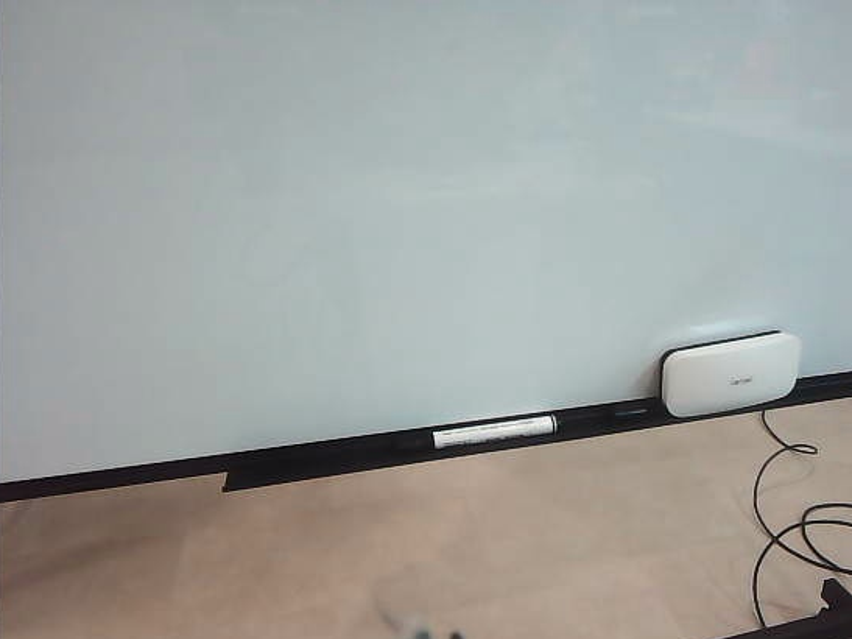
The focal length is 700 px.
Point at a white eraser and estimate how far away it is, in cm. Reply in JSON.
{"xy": [732, 373], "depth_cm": 61.8}
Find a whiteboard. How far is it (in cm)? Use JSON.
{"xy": [383, 187], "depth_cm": 49.9}
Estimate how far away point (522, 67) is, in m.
0.490
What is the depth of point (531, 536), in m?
1.529
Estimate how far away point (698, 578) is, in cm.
140.6
